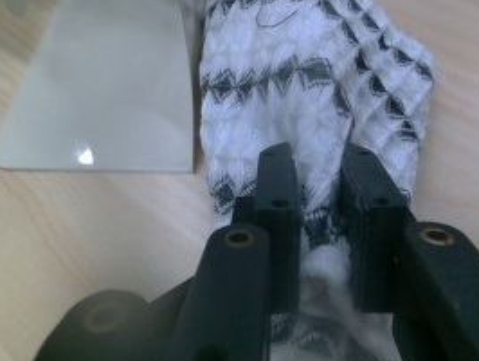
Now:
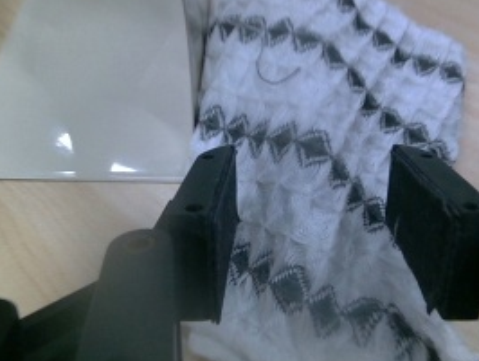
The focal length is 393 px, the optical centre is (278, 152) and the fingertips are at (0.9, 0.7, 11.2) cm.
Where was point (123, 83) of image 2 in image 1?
[133, 88]
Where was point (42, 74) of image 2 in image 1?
[64, 82]
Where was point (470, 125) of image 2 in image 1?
[444, 120]
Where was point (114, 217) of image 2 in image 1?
[126, 202]
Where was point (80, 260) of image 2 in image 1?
[96, 239]
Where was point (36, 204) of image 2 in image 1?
[60, 191]
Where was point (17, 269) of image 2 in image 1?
[42, 244]
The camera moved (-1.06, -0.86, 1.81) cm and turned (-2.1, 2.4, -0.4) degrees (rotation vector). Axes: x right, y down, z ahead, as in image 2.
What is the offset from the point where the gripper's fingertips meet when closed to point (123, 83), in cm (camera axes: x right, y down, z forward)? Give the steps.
Same point in image 1: (133, 88)
Lens distortion: small
Corrected for the turn = (133, 88) rotated by (2.1, -2.4, 0.4) degrees = (113, 71)
Disparity in y = 71 − 83 = -12 px
Pixels from centre = 71 − 152 = -81 px
Depth = (focal length × move down − pixels from centre × move ahead) ÷ disparity = (393 × (-0.86) − (-81) × 1.81) ÷ (-12) = (-337.98 − (-146.61)) ÷ (-12) = -191.37 ÷ (-12) = 15.9 cm
Right of the camera = (x − centre x) × depth ÷ focal length = (123 − 278) × 15.9 ÷ 393 = -6.3 cm
Down from the camera = (y − centre y) × depth ÷ focal length = (83 − 152) × 15.9 ÷ 393 = -2.8 cm
From the fingertips = (right, down, depth) − fingertips = (-6.3, -2.8, 15.9) − (0.9, 0.7, 11.2) = (-7.2, -3.5, 4.7) cm
Is that point where the fingertips would close? no
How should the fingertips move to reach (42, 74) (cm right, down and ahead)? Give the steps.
Same point in image 1: (64, 82)
Lens distortion: small, but the parallax is too slight for a reliable depth
Estimated depth ≈ 15.6 cm
Right of the camera = (x − centre x) × depth ÷ focal length = (42 − 278) × 15.6 ÷ 393 = -9.4 cm
Down from the camera = (y − centre y) × depth ÷ focal length = (74 − 152) × 15.6 ÷ 393 = -3.1 cm
From the fingertips = (right, down, depth) − fingertips = (-9.4, -3.1, 15.6) − (0.9, 0.7, 11.2) = (-10.3, -3.8, 4.4) cm
Is that point where the fingertips would close? no
